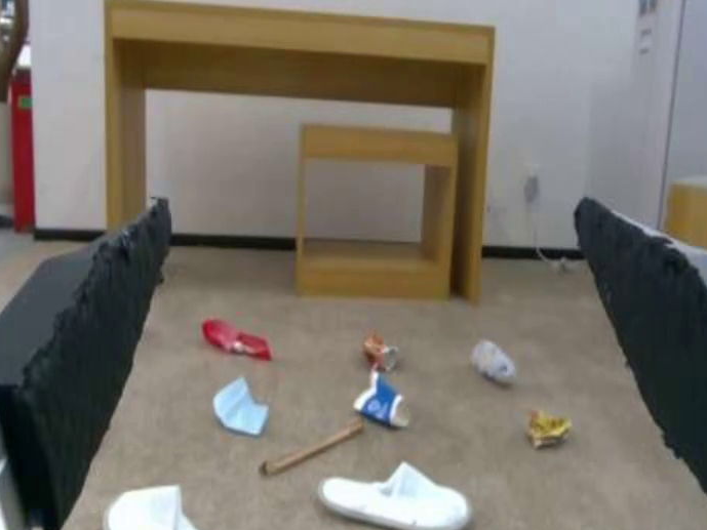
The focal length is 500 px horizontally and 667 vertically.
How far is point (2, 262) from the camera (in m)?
1.906
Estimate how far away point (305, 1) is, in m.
2.232
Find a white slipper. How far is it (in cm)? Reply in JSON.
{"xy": [407, 504], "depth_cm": 82.3}
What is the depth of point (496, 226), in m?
2.427
